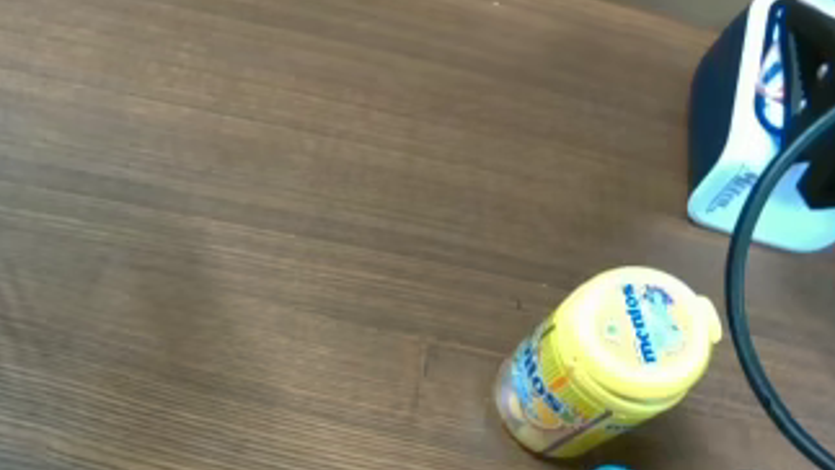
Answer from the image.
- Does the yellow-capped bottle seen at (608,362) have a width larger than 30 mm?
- Yep
